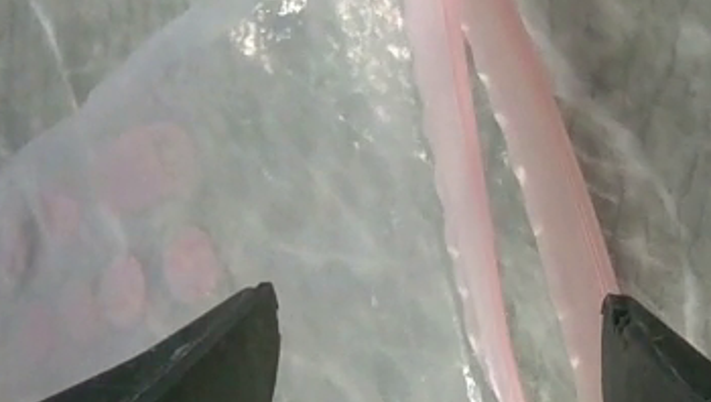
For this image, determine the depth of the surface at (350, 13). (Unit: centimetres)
approximately 24.8 centimetres
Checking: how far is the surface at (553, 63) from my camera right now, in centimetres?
approximately 20.0 centimetres
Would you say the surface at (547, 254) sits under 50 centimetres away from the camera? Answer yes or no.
yes
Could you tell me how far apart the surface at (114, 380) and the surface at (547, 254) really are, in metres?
approximately 0.120 metres
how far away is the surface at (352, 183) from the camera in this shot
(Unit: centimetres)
approximately 24.9 centimetres
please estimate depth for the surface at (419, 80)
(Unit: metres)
approximately 0.228 metres
